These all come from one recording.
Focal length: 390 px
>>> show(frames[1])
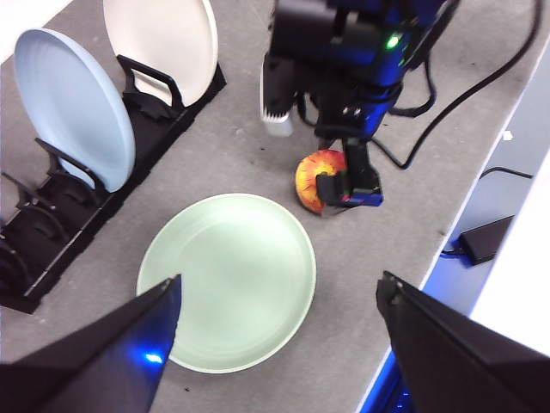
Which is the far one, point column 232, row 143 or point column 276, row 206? point column 232, row 143
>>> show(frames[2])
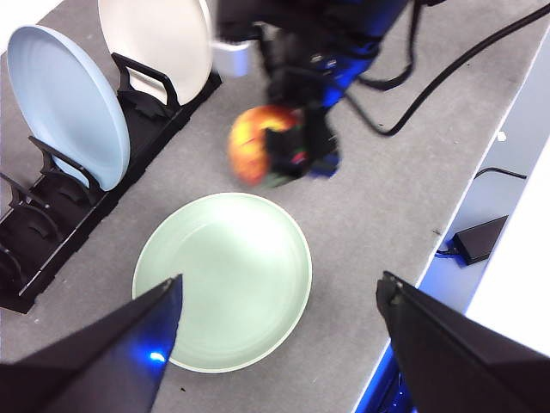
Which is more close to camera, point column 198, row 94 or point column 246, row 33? point column 246, row 33
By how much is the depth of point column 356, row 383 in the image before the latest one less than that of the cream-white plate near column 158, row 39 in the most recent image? 5.8 in
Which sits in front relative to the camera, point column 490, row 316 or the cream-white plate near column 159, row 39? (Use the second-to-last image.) point column 490, row 316
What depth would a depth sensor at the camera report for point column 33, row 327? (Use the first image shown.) around 18.2 in
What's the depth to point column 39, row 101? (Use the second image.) around 19.9 in
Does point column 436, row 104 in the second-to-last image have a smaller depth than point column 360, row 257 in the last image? nope
